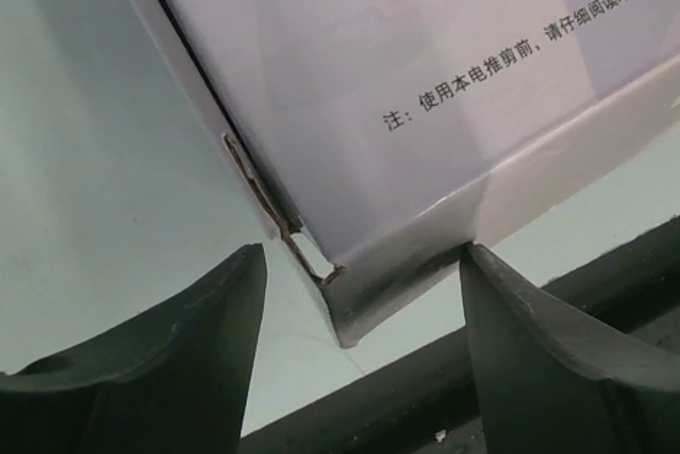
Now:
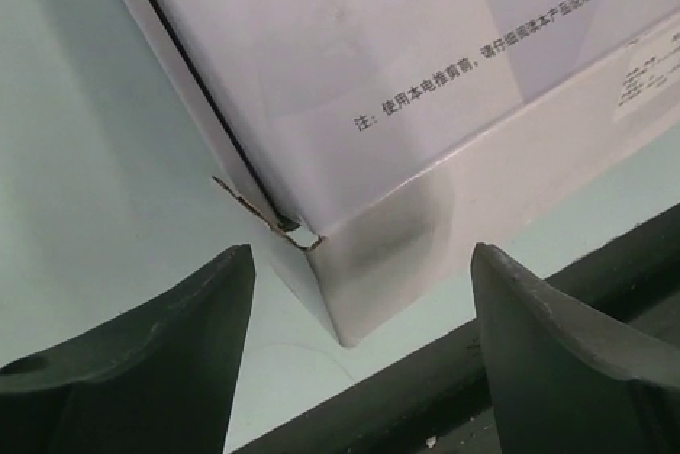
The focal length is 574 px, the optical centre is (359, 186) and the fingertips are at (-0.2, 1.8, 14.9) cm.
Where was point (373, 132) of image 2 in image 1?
[406, 131]
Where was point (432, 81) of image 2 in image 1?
[483, 69]
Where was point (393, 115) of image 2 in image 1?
[433, 110]
